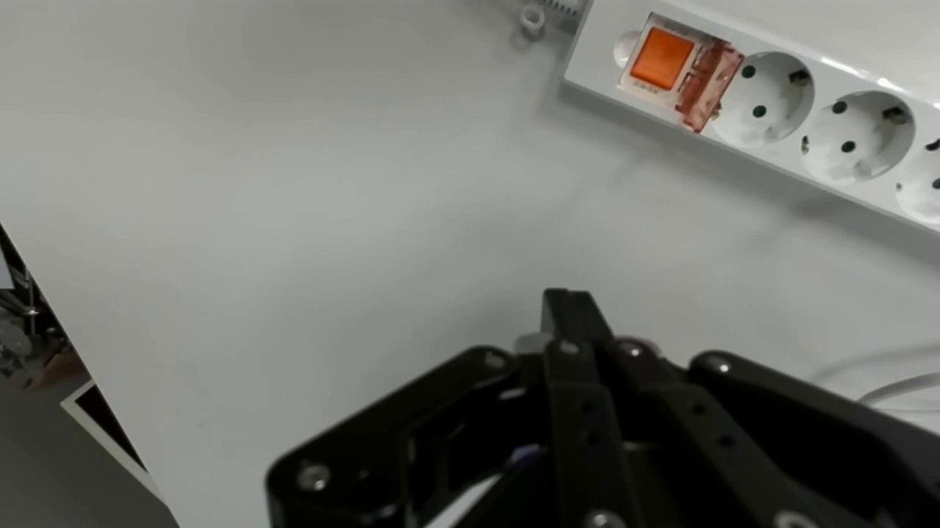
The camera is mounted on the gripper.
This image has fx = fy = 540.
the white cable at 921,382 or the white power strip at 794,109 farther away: The white cable.
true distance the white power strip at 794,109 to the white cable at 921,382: 19.5 centimeters.
